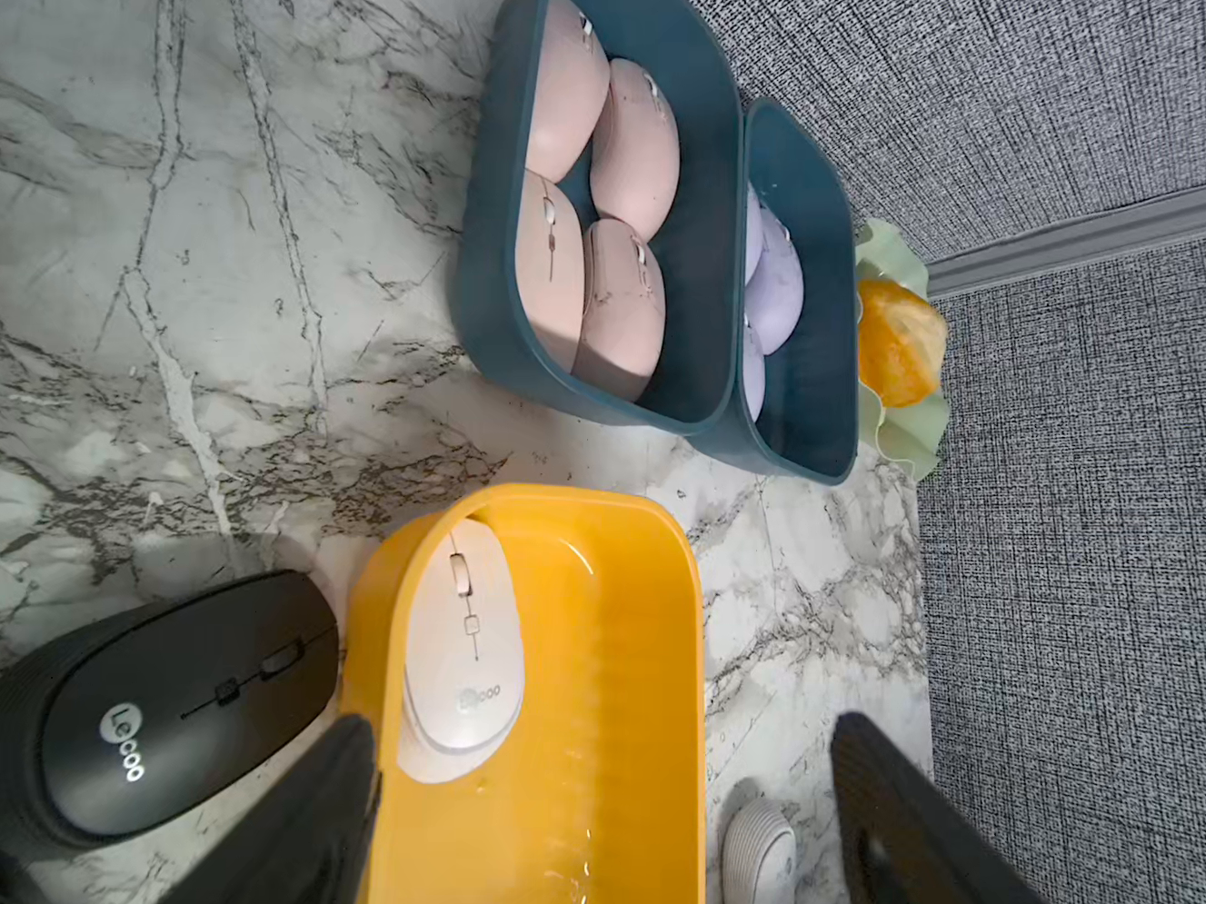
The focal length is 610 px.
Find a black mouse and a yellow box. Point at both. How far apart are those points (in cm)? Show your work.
Black mouse: at (157, 701), depth ≈ 17.4 cm
Yellow box: at (563, 838), depth ≈ 30.0 cm
Difference in the image plane ≈ 16.5 cm
Depth difference = 30.0 − 17.4 = 12.6 cm
Distance = √(difference in the image plane² + depth difference²) = √(16.5² + 12.6²) = 20.8 cm
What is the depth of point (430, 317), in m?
0.28
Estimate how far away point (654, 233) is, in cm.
38.4
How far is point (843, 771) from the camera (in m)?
0.09
